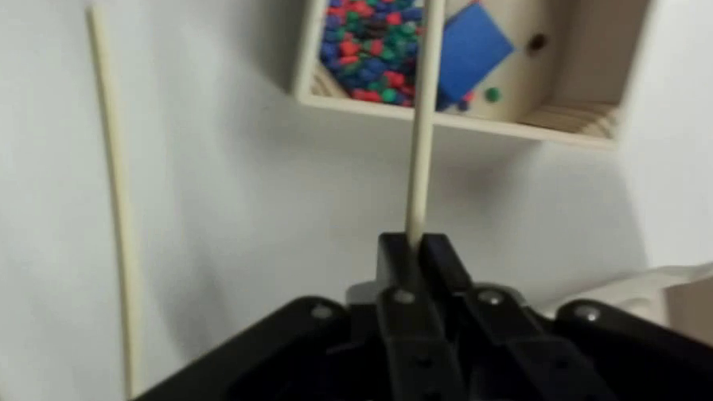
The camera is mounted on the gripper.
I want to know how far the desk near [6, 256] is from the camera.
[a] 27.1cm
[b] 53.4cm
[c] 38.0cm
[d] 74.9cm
[a]
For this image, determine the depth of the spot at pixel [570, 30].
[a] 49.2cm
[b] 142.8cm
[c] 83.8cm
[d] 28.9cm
[d]
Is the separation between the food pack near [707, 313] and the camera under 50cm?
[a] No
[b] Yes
[b]
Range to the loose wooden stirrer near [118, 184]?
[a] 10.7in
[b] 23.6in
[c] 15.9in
[a]
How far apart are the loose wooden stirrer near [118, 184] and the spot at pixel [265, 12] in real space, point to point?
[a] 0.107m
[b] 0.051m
[a]
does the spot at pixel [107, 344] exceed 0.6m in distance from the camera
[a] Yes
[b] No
[b]
